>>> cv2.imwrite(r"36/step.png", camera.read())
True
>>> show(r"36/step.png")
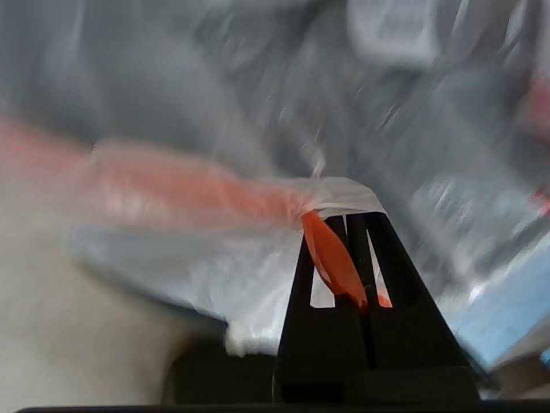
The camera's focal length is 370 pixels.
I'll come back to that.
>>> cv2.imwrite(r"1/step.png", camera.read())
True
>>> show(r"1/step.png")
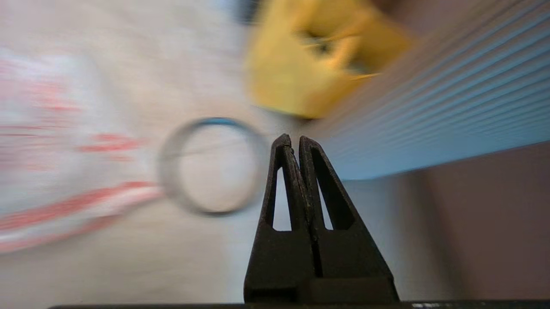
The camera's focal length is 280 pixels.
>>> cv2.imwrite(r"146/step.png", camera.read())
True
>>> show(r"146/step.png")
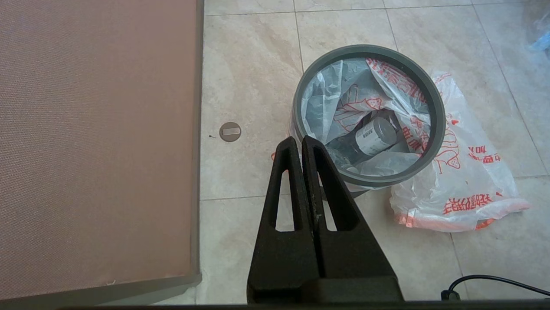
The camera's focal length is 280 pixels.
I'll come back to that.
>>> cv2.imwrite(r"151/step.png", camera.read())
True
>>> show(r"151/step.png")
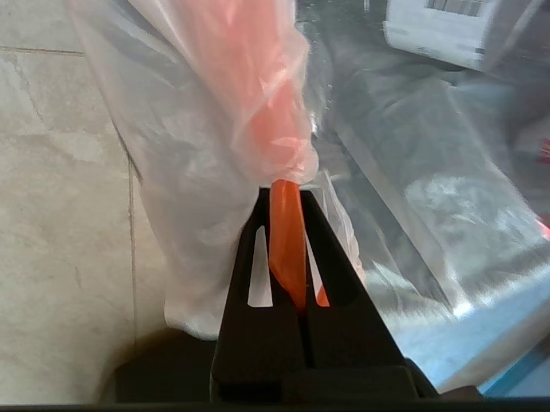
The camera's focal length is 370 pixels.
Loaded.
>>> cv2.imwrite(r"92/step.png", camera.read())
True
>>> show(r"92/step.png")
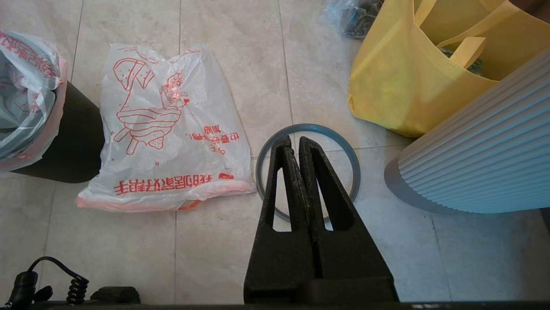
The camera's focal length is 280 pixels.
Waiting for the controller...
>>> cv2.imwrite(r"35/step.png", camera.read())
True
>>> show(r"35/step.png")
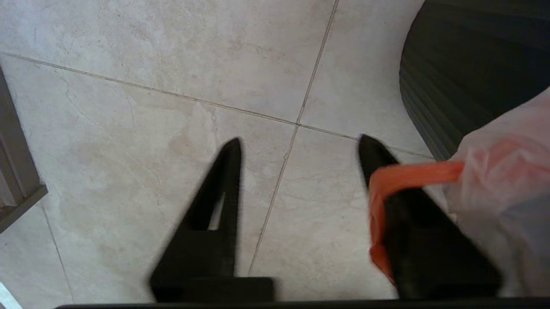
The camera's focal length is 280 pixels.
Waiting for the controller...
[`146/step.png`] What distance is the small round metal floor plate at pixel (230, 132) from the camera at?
30.1 in
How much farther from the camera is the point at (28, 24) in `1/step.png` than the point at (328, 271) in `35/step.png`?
7.4 in
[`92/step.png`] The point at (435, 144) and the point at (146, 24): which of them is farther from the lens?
the point at (146, 24)
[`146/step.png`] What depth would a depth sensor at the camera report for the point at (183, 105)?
25.3 in
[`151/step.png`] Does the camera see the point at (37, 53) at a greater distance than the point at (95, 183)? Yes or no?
no
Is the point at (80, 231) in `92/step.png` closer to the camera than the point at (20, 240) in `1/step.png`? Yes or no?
no
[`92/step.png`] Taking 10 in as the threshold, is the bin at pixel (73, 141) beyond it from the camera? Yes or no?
yes
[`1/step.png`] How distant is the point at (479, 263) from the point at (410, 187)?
10.3 in
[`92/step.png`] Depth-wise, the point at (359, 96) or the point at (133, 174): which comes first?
the point at (133, 174)
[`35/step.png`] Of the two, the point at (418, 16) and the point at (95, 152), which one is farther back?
the point at (95, 152)
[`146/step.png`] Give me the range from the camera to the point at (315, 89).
20.3 in
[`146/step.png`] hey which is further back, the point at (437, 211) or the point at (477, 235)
the point at (477, 235)
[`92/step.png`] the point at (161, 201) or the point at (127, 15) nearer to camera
the point at (161, 201)
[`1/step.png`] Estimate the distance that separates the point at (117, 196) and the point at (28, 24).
19.5 in
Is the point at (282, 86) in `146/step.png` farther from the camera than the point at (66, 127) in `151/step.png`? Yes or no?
yes
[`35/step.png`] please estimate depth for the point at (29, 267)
19.3 in
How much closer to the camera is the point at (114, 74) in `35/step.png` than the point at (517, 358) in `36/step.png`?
31.8 in
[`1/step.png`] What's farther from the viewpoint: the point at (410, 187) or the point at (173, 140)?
the point at (410, 187)
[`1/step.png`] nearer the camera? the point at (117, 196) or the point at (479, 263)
the point at (117, 196)
